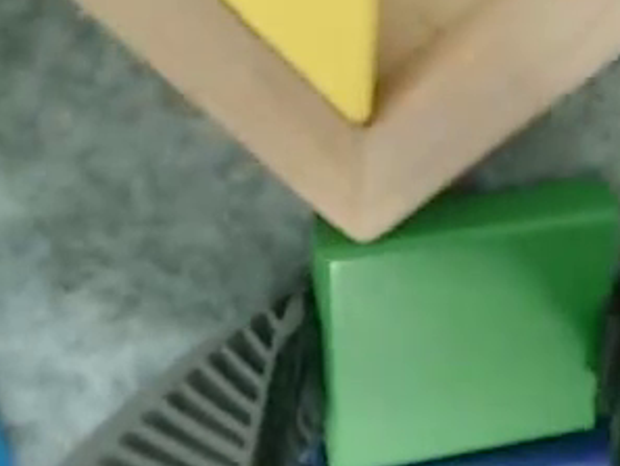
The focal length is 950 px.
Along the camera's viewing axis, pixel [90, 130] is 97 mm out.
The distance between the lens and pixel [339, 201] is 93 mm.
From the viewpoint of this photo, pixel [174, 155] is 101 mm away.
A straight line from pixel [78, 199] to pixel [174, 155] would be 11 mm long.
